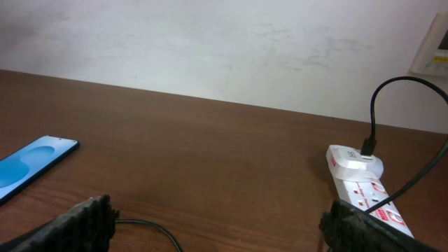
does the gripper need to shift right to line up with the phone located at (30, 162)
No
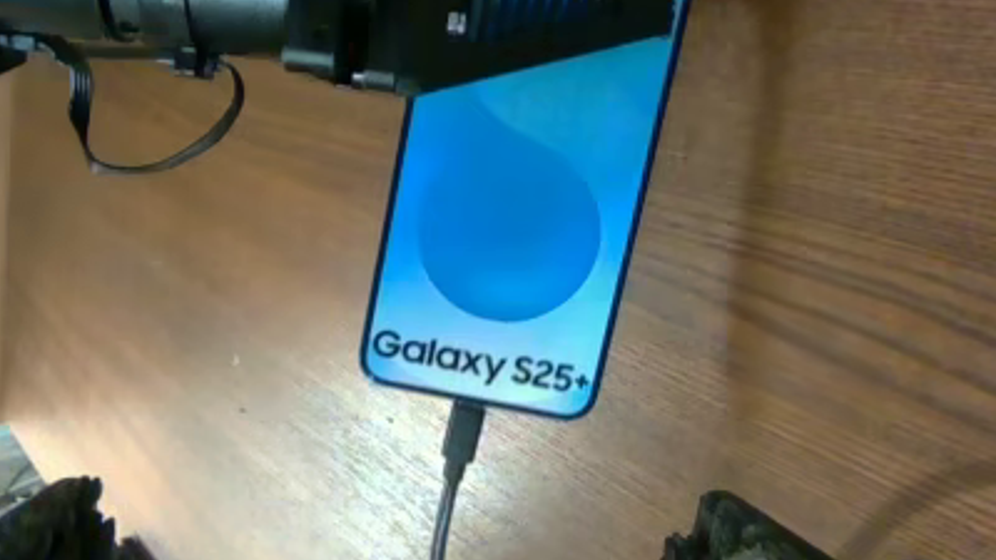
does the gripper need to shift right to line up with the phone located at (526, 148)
Yes
